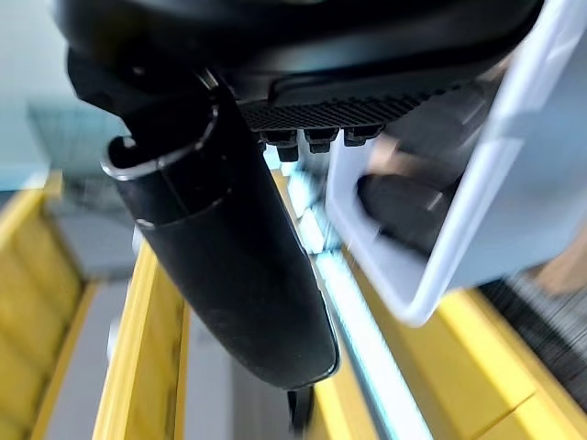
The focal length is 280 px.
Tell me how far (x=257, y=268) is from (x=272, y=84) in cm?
4.1

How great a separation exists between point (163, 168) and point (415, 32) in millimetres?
49

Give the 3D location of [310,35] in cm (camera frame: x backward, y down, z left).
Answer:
(-4.4, -3.1, -0.3)

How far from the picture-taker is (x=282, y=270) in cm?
7.2

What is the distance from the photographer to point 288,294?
0.249 ft

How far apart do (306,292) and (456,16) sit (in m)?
0.067

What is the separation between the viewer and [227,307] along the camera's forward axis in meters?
0.072

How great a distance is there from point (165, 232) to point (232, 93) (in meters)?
0.033

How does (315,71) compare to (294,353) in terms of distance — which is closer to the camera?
(315,71)

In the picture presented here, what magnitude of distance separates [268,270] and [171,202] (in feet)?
0.092

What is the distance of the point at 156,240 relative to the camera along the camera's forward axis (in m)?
0.063

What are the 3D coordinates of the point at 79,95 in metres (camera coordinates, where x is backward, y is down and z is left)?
(-0.054, -0.026, 0.042)

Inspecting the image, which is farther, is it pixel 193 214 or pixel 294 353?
pixel 294 353

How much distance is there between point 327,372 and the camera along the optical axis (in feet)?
0.327

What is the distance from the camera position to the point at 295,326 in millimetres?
82

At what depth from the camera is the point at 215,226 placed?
0.061 m

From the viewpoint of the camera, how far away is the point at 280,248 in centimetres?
7.1

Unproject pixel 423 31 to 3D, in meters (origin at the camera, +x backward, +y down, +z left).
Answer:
(-0.042, -0.030, -0.020)

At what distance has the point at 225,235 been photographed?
0.062 meters

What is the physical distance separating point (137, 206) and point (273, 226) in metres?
0.030
